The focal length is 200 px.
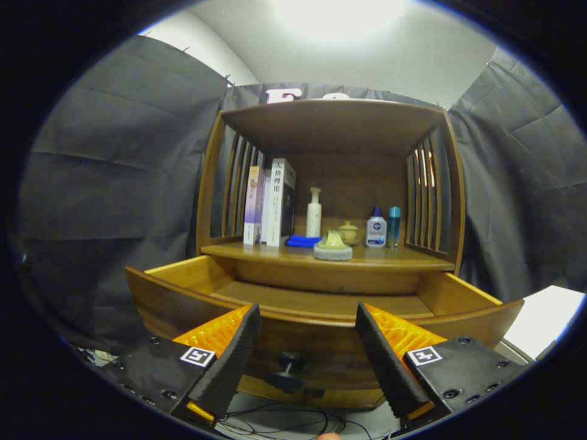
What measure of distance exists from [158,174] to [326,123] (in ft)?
2.709

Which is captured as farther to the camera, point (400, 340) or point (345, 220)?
point (345, 220)

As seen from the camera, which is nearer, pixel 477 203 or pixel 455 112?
pixel 477 203

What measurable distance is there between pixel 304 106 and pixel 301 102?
0.042 ft

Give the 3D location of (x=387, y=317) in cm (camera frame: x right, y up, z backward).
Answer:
(6.0, -7.3, -10.6)

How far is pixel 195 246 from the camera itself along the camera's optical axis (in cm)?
90.3

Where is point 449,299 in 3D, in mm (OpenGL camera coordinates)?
(270, -160, -245)

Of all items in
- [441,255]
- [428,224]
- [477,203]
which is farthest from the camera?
[477,203]

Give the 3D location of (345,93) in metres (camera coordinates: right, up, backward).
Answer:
(0.401, 1.234, -1.318)

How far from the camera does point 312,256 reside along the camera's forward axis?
1.278 ft

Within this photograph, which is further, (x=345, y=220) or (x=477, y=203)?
(x=477, y=203)

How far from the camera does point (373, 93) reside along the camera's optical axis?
1.263m

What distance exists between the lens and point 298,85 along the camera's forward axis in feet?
4.544

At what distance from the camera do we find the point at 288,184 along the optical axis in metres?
0.587

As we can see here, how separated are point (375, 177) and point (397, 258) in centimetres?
39.4

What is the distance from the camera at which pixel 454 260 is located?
0.287m

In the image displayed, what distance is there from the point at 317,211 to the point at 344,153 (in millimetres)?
291

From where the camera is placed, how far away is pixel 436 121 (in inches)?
13.47

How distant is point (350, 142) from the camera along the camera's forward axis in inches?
22.92

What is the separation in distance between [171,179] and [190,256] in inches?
17.76

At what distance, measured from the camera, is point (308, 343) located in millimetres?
137

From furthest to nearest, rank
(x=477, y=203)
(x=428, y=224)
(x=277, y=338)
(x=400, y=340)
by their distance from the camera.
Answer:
(x=477, y=203) → (x=428, y=224) → (x=277, y=338) → (x=400, y=340)

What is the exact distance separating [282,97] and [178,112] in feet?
2.799
